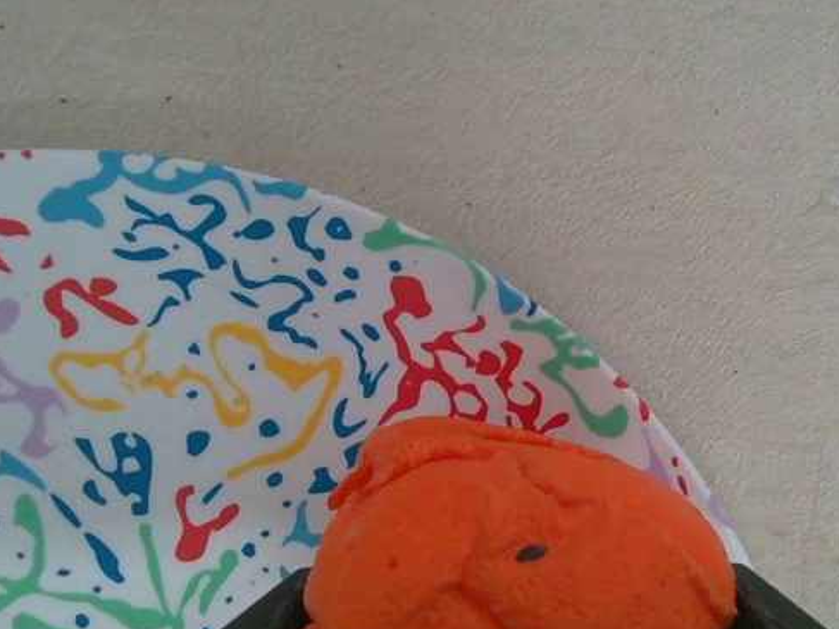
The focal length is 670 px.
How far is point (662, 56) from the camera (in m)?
0.139
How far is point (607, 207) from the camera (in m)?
0.136
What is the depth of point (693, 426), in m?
0.136
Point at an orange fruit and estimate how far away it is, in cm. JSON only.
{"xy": [517, 604], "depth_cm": 6.8}
